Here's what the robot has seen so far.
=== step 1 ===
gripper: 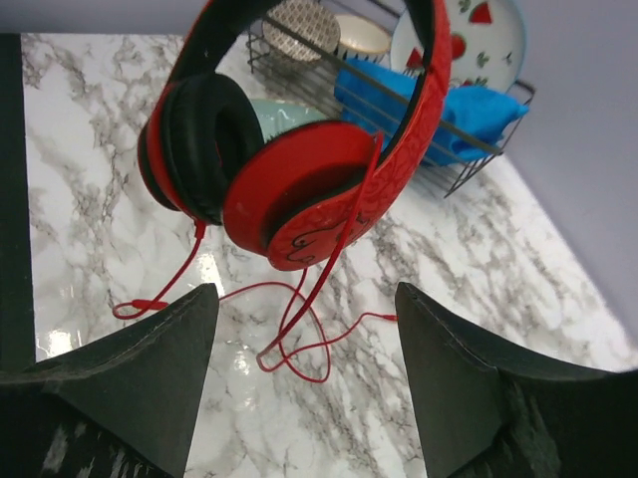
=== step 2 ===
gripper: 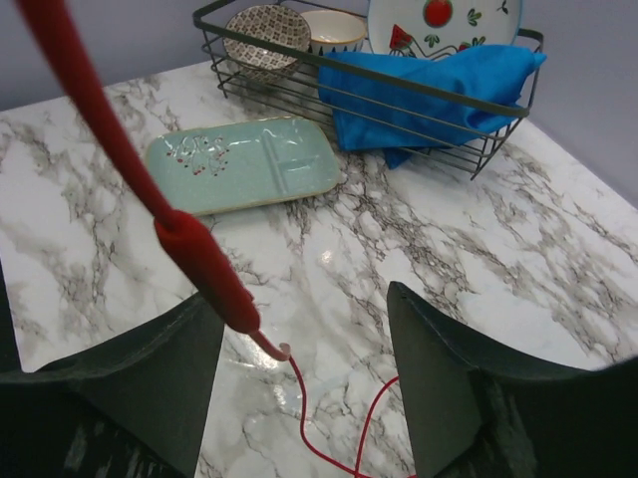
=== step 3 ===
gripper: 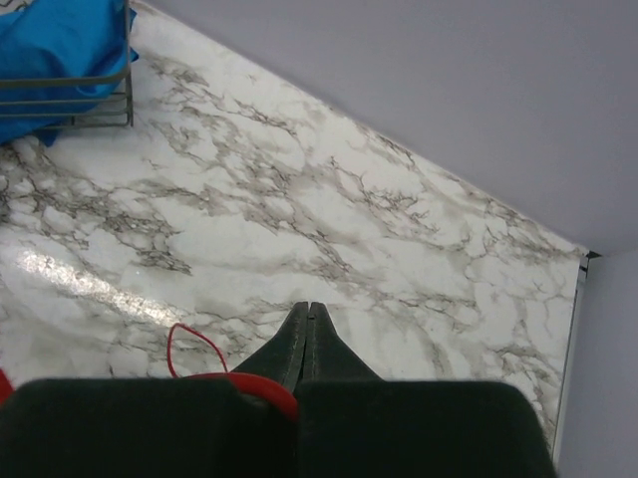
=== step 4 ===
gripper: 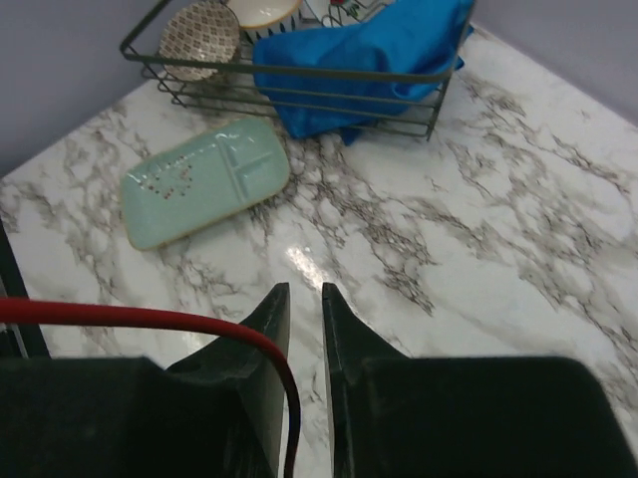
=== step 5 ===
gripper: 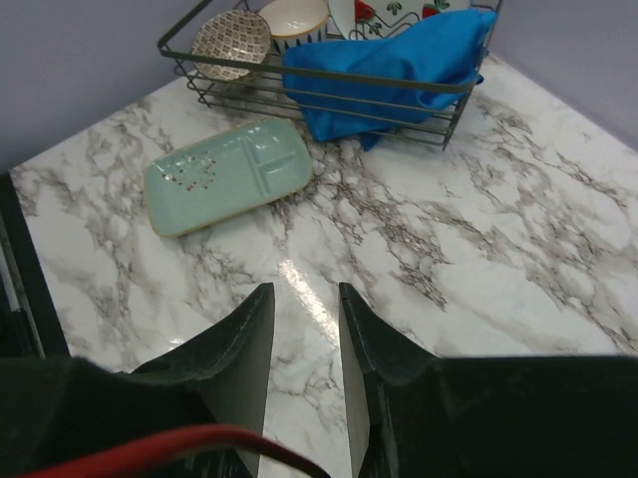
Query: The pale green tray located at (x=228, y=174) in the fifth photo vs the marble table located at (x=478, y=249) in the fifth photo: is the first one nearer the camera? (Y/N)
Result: N
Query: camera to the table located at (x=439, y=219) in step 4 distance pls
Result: It's roughly 17 in from the lens.
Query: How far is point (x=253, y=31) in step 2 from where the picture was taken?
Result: Roughly 22 in from the viewpoint.
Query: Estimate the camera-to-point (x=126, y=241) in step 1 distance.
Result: About 17 in from the camera.
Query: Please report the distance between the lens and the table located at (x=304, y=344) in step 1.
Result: Approximately 17 in.
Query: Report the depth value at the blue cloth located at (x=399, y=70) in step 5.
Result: Estimated at 17 in.
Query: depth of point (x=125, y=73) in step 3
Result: 15 in or so.
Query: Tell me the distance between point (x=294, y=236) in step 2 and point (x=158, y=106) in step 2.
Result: Straight line: 11 in.
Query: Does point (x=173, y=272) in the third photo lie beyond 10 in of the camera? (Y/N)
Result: Y
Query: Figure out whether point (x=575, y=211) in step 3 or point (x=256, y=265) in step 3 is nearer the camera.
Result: Closer: point (x=256, y=265) in step 3
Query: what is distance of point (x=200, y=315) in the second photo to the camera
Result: 5 in or so.
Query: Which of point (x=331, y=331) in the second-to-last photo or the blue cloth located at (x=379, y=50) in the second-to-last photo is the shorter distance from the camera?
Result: That would be point (x=331, y=331) in the second-to-last photo.
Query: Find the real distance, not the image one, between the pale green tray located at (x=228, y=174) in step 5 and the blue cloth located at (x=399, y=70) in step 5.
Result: Close to 10 in.
